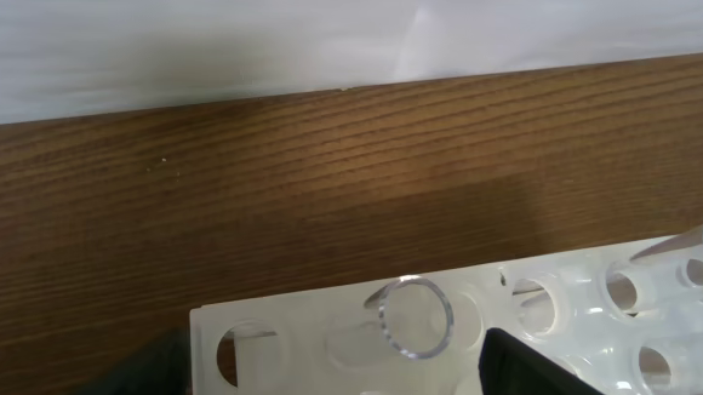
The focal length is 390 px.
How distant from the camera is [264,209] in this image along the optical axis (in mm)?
214

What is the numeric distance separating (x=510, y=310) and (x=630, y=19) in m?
0.239

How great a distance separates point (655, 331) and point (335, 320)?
0.094 m

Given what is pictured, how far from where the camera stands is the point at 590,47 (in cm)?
27.5

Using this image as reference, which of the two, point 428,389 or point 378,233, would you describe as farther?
point 378,233

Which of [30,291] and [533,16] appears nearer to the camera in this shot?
[30,291]

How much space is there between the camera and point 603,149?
263 mm

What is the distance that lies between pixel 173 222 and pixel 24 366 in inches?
3.59

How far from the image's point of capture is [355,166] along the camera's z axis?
0.760 feet

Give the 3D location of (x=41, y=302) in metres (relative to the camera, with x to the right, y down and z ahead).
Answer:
(-0.150, 0.051, 0.180)

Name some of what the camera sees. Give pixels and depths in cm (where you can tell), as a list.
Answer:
- clear tube [413, 318]
- rack [316, 339]: 11.0 cm

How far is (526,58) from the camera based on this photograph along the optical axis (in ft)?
0.887

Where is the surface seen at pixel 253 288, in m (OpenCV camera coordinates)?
(-0.050, 0.046, 0.196)

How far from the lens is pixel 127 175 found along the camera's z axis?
211mm

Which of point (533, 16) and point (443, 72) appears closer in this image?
point (533, 16)

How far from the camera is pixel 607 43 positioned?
0.274 m

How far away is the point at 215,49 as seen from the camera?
20.3cm
